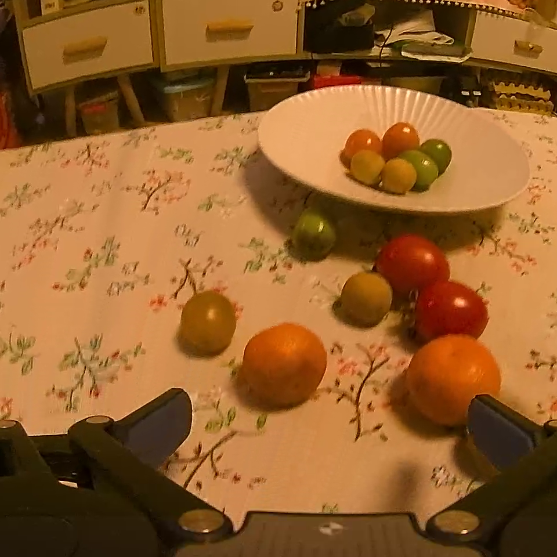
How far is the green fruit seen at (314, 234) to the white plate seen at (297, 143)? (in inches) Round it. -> approx 4 inches
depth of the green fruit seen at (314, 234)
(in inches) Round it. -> Approximately 10 inches.
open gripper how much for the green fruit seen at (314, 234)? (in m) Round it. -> It measures about 0.03 metres.
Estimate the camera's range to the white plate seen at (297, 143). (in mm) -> The white plate seen at (297, 143) sits about 320 millimetres away.
